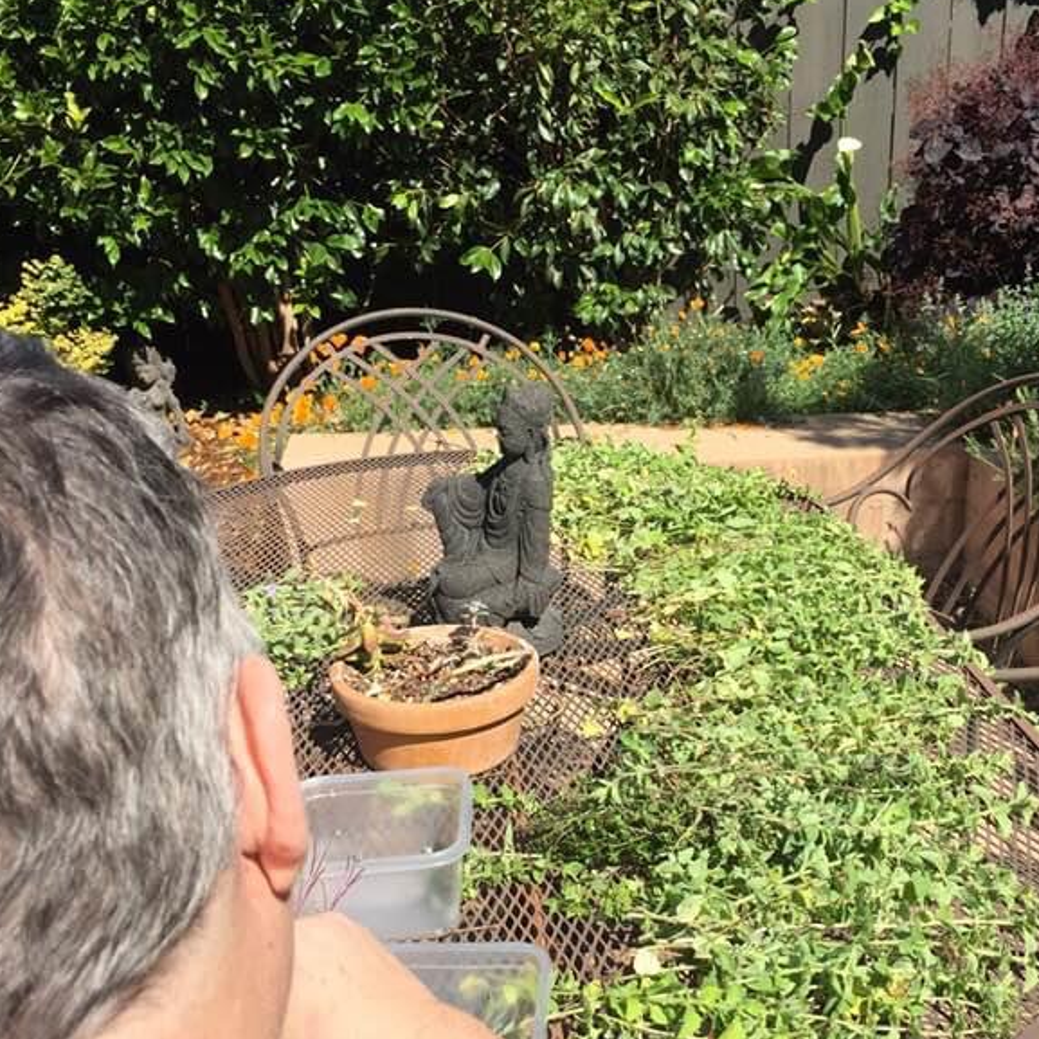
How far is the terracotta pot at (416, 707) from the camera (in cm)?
187.3
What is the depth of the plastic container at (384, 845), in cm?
163.4
